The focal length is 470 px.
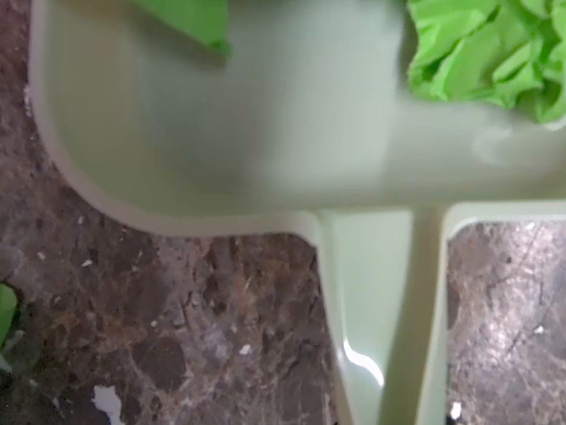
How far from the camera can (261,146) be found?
106mm

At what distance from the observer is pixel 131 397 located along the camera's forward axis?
0.541ft

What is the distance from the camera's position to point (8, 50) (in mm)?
145

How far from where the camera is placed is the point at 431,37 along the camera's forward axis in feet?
0.288

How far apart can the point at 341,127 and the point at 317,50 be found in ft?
0.055

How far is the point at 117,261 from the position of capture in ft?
0.504

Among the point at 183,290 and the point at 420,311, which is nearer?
the point at 420,311

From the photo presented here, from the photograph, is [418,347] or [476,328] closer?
[418,347]

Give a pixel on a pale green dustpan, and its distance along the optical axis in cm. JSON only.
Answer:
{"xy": [289, 131], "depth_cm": 10.5}

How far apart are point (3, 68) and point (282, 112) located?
0.283 feet

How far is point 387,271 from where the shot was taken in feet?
0.250

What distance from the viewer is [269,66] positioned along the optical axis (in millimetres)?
105

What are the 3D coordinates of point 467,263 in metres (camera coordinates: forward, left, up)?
(0.124, -0.051, -0.013)

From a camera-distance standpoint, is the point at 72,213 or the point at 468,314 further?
the point at 72,213

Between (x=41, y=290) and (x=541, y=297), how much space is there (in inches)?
5.76

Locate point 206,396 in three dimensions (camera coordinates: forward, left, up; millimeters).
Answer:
(158, 21, -52)

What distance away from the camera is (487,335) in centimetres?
12.7

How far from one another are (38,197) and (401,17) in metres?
0.115
